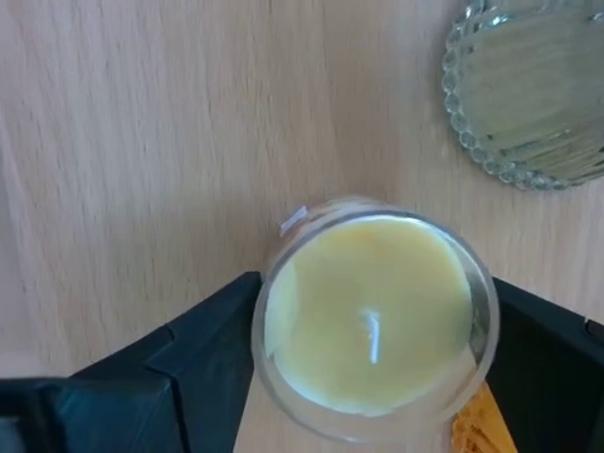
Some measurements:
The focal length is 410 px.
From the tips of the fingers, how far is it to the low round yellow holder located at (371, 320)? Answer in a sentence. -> Measured at the fingertips, my distance to the low round yellow holder located at (371, 320) is 19mm.
